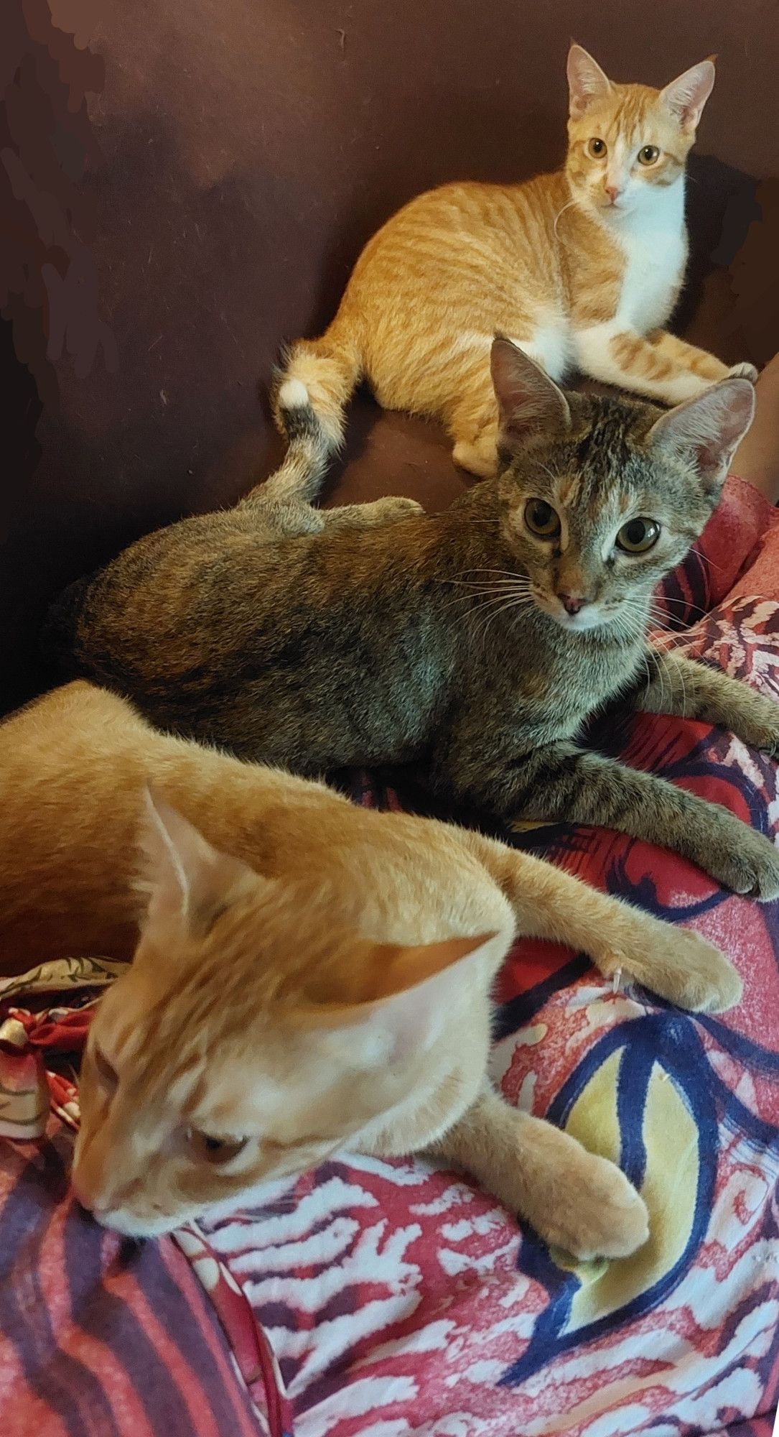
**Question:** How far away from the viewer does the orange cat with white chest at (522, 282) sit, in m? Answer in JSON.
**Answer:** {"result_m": 0.708}

